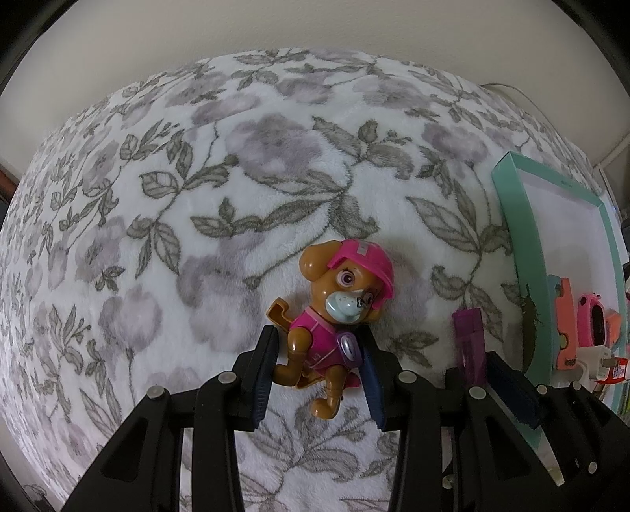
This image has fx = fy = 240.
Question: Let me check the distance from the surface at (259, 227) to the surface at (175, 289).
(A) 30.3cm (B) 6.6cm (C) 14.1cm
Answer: B

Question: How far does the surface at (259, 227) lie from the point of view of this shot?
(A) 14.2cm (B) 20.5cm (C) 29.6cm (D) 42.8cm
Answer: A

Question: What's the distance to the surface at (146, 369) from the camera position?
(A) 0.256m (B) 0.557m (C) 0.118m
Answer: C

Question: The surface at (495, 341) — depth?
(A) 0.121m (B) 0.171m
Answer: A

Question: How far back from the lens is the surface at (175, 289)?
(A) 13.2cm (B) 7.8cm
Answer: A

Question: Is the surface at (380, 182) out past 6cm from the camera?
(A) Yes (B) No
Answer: A

